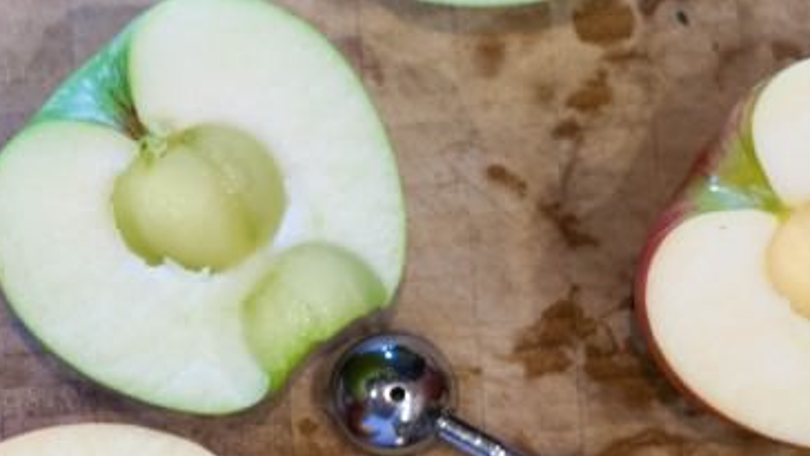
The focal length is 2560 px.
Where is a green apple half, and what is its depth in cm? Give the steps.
Location: (196, 205)
Edges: (41, 339), (352, 76)
Apparent size = √((352 - 41)² + (339 - 76)²) = 407 px
Actual size ≈ 7.0 cm
Distance from the camera = focal length × actual size / apparent size = 2560 × 7.0 / 407 = 44.0 cm
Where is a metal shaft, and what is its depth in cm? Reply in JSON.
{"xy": [497, 454], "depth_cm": 45.6}
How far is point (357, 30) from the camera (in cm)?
46.8
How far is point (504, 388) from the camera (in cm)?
46.6
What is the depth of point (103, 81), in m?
0.439
